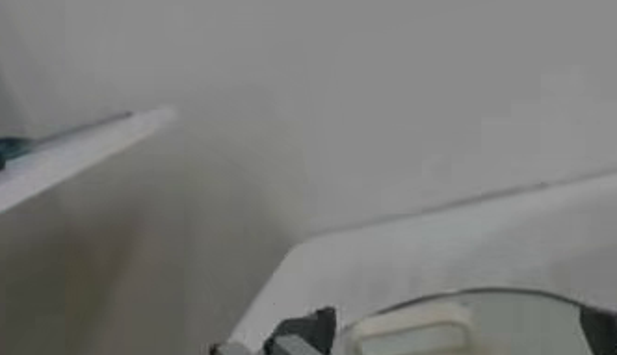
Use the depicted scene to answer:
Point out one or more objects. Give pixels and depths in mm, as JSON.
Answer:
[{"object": "cover", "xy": [469, 326], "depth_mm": 371}]

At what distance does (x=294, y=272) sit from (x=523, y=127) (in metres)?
0.316

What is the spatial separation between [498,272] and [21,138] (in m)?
0.578

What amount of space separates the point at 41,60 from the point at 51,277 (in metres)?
0.304

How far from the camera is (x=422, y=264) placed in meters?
0.612

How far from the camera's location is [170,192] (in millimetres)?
846

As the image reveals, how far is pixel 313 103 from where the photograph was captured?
75.7 centimetres

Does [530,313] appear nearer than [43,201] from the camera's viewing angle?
Yes

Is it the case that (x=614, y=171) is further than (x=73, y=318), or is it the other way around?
(x=73, y=318)

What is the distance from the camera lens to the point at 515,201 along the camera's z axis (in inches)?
27.10

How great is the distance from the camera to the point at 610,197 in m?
0.613

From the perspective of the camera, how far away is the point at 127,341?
937mm

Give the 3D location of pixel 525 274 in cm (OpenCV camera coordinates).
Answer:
(19.4, 8.7, 52.5)

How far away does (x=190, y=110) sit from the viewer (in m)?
0.803

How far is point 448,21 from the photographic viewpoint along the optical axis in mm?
685

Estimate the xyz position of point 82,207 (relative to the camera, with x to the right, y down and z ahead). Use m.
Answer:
(-0.295, 0.040, 0.887)

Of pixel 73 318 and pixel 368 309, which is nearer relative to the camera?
pixel 368 309

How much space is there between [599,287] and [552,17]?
1.089ft
